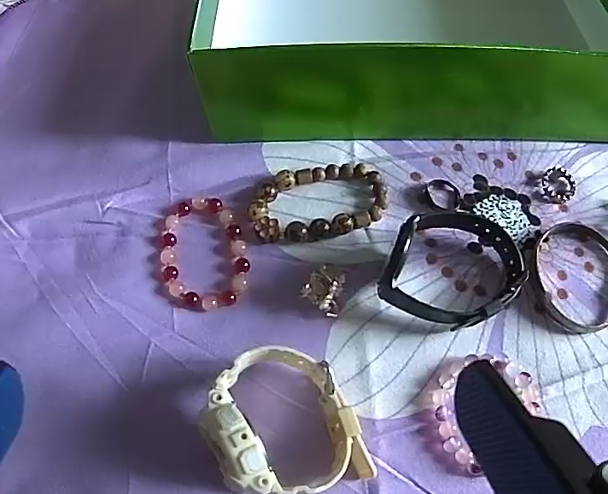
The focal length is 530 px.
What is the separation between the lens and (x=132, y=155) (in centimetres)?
30.4

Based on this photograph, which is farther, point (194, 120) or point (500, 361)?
point (194, 120)

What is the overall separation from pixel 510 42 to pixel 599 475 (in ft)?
1.110

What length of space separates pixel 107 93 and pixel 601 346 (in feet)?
1.126

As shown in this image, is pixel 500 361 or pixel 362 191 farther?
pixel 362 191

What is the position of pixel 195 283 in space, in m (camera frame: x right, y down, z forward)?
(-0.055, 0.019, 0.265)

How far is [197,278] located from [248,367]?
5.5cm

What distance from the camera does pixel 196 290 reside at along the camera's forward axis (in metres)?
0.263

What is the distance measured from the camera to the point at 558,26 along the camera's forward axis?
0.346 m

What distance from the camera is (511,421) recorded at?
3.63 inches

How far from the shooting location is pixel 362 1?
14.34 inches

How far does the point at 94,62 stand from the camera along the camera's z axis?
349 mm

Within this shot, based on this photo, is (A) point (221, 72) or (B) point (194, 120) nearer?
(A) point (221, 72)

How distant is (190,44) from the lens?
24.4 cm

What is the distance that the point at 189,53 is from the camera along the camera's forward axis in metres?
0.241

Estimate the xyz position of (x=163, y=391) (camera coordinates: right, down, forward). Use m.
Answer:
(-0.066, 0.070, 0.239)

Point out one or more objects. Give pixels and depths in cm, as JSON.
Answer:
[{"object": "green box", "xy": [425, 96], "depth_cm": 26.7}, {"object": "purple cloth", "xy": [67, 185], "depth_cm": 29.7}, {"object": "cream watch", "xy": [284, 425], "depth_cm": 23.1}]

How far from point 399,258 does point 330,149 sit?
0.310 ft
